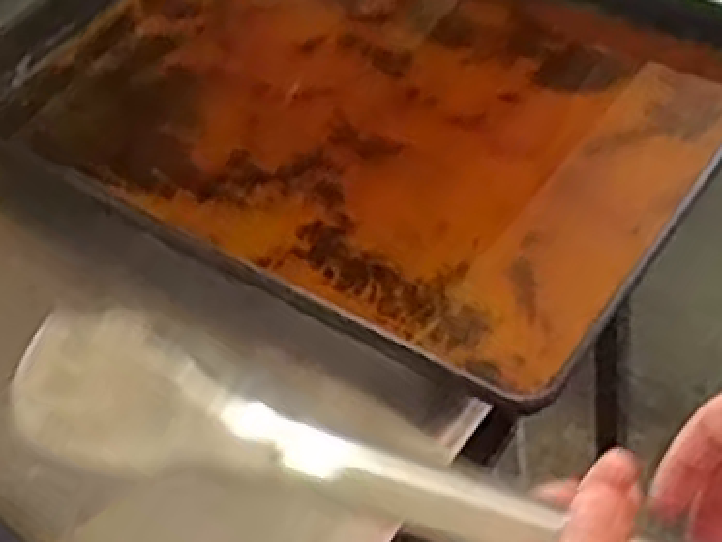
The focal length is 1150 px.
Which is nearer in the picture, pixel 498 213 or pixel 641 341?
pixel 498 213

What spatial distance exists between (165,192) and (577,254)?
1.078 ft

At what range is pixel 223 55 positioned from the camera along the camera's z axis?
3.376 feet

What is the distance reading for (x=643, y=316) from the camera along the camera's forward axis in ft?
5.211

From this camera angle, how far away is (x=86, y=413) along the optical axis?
1.282 ft

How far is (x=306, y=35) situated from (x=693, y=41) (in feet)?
1.105

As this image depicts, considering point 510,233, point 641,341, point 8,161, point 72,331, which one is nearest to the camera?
point 72,331

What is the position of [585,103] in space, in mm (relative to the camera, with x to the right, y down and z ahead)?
(181, -135, 919)

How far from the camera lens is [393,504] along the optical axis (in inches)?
15.26

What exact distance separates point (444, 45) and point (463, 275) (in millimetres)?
258

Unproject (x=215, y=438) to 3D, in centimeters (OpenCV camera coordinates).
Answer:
(-4.9, 5.7, 39.3)

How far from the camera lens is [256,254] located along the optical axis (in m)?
0.855

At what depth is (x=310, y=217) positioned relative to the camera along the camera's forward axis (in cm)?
88.3

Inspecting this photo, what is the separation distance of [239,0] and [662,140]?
1.402 feet

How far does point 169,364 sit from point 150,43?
0.702 m

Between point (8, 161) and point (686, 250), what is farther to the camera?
point (686, 250)

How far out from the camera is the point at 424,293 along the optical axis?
0.818 meters

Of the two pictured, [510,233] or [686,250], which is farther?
[686,250]

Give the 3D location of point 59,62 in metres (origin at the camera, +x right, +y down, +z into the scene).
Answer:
(-0.267, -0.185, 1.048)

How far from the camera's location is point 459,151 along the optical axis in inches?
35.64

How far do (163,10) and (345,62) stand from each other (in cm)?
19.5

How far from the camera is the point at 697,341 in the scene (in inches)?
62.18

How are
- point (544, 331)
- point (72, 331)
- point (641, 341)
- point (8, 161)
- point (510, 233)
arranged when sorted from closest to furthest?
point (72, 331)
point (544, 331)
point (510, 233)
point (8, 161)
point (641, 341)
